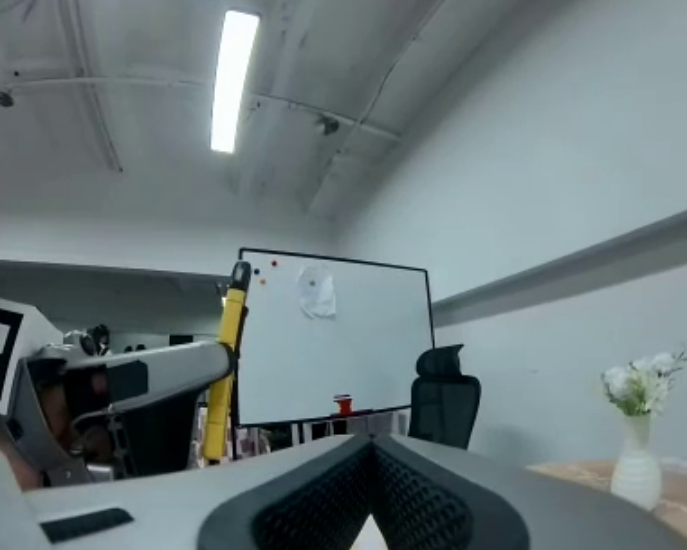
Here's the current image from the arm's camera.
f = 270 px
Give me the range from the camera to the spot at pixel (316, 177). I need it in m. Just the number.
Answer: 3.18
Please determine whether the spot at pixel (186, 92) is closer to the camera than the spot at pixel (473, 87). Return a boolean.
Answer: False
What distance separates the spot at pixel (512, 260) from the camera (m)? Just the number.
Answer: 1.22
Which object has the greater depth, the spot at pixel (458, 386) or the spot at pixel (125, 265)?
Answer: spot at pixel (125, 265)
